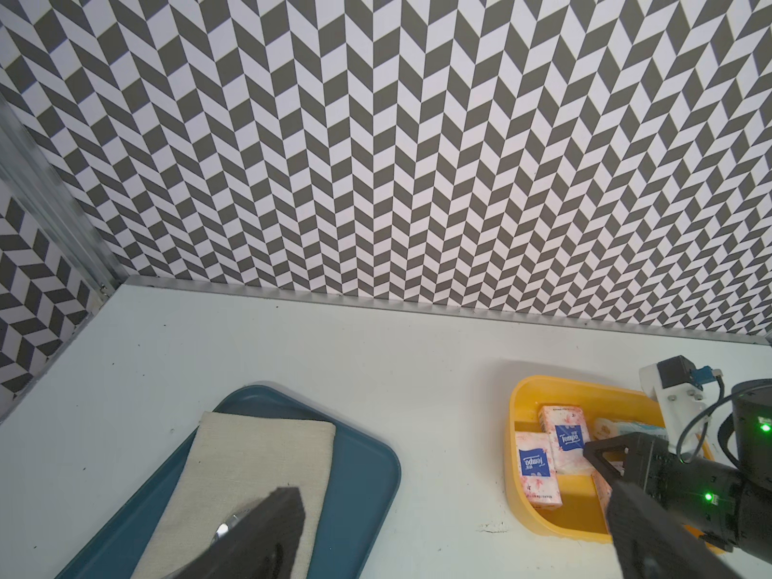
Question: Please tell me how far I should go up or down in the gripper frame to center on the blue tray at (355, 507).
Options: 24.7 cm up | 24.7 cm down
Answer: 24.7 cm down

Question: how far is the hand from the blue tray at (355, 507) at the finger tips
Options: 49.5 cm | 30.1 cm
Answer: 30.1 cm

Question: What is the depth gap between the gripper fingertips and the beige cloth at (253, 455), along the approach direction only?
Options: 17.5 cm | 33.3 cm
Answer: 17.5 cm

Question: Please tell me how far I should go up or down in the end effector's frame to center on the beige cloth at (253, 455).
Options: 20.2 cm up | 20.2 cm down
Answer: 20.2 cm down

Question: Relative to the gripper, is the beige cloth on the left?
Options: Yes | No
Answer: Yes

